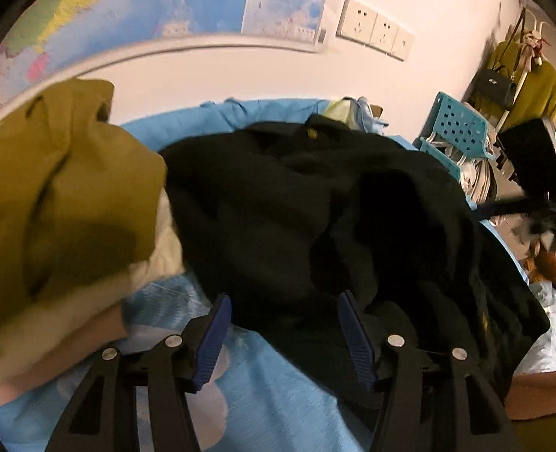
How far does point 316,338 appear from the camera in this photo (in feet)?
0.52

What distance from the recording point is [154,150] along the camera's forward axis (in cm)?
28.0

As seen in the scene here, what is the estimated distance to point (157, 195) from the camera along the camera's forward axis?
0.477ft

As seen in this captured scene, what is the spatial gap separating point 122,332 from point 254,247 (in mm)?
121

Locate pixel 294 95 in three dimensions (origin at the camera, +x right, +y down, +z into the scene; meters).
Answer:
(0.029, -0.238, 0.373)

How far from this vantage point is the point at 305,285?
0.16m

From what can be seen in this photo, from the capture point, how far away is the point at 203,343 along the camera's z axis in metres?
0.07

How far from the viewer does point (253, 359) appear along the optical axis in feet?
0.50

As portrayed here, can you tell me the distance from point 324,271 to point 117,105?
1.049ft

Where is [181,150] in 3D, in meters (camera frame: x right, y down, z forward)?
(-0.099, -0.078, 0.215)

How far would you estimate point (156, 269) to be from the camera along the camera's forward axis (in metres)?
0.15

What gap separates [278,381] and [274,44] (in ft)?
1.36

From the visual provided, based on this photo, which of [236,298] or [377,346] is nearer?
[377,346]

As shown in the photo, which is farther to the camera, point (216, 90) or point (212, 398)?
point (216, 90)

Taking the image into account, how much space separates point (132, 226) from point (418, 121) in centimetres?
88.9

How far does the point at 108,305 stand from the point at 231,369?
10.0 centimetres

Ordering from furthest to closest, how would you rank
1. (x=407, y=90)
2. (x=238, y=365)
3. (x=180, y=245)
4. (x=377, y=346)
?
(x=407, y=90) → (x=180, y=245) → (x=238, y=365) → (x=377, y=346)

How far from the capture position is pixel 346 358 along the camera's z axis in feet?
0.47

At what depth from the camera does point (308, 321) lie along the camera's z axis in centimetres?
16.4

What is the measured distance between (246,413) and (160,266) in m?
0.13

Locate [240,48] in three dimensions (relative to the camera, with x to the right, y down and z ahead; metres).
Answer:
(-0.055, -0.255, 0.257)

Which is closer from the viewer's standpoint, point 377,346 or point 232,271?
point 377,346

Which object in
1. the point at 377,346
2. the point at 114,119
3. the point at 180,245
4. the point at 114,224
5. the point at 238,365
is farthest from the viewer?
the point at 114,119
